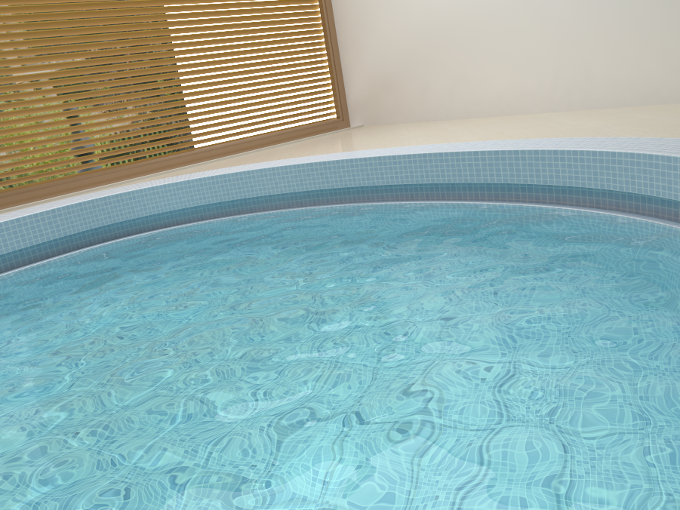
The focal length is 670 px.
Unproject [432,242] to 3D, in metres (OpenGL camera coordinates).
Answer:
(0.48, 0.06, -3.46)

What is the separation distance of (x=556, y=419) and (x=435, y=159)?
281 centimetres

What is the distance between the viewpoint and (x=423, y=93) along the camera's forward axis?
23.7 feet

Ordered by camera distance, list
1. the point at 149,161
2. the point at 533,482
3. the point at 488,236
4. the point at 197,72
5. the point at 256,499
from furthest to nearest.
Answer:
the point at 197,72 → the point at 149,161 → the point at 488,236 → the point at 256,499 → the point at 533,482

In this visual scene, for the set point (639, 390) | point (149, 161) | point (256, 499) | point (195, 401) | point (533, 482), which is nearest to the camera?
point (533, 482)

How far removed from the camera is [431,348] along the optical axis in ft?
7.19

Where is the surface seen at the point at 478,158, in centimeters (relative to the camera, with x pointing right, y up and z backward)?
(84, 59, -406)

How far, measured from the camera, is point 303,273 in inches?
129

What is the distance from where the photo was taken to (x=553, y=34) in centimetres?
598

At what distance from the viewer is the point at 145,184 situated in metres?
5.01

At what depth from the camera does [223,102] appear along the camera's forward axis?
23.5 ft

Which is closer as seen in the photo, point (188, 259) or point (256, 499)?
point (256, 499)

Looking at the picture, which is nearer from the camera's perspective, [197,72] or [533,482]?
[533,482]

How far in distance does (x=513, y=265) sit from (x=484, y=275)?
6.3 inches

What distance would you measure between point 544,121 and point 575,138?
1867 millimetres

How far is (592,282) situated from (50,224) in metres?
3.53

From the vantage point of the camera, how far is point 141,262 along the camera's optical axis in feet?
13.3

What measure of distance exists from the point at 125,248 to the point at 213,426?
9.46 feet

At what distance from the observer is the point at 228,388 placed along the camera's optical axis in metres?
2.15

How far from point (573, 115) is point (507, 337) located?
13.3 ft

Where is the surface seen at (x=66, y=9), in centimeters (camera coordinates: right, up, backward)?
(-246, 220, -605)

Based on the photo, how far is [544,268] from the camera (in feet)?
9.15

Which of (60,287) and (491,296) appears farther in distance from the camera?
(60,287)
